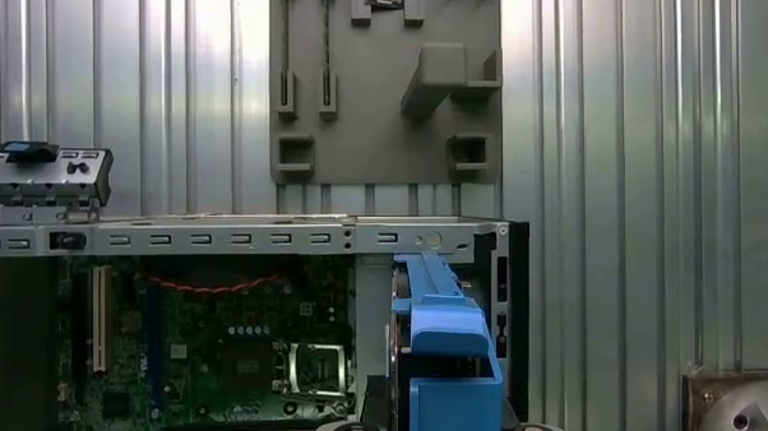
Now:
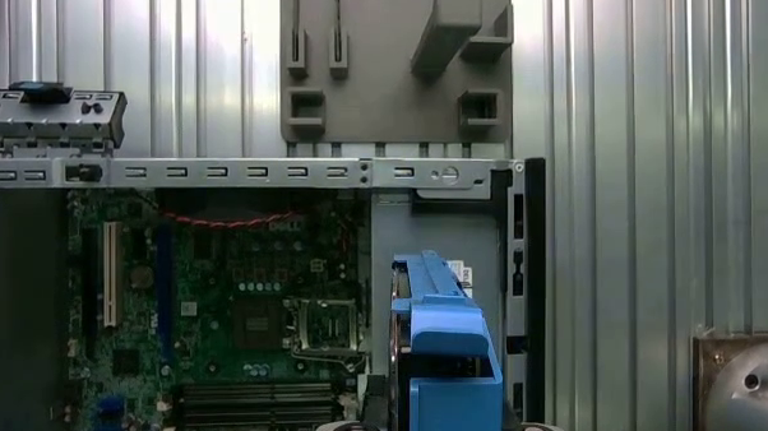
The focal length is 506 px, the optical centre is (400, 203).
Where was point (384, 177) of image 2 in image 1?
[368, 243]
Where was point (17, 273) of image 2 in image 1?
[5, 324]
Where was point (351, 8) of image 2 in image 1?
[340, 49]
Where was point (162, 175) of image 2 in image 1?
[146, 242]
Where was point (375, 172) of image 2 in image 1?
[359, 238]
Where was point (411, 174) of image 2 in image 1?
[395, 239]
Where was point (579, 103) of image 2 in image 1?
[569, 142]
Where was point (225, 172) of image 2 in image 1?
[208, 239]
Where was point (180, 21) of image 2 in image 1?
[170, 62]
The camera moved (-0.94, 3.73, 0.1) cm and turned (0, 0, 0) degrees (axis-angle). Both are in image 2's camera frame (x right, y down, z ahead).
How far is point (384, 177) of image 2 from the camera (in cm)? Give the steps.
Same point in image 1: (368, 243)
Lens distortion: small
Without the rotation = (368, 243) rotated by (0, 0, 0) degrees = (368, 243)
Parallax in y = 243 - 177 = 66 px
Pixels from centre = 243 - 203 = 40 px
Depth = (focal length * move down - pixels from centre * move ahead) / parallax = (506 * 3.73 - 40 * 0.1) / 66 = (1887.38 - 4) / 66 = 1883.38 / 66 = 28.5 cm
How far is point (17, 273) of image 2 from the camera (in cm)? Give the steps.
Same point in image 1: (5, 324)
Lens distortion: small
Without the rotation = (5, 324) rotated by (0, 0, 0) degrees = (5, 324)
Parallax in y = 324 - 273 = 51 px
Pixels from centre = 324 - 203 = 121 px
Depth = (focal length * move down - pixels from centre * move ahead) / parallax = (506 * 3.73 - 121 * 0.1) / 51 = (1887.38 - 12.1) / 51 = 1875.28 / 51 = 36.8 cm
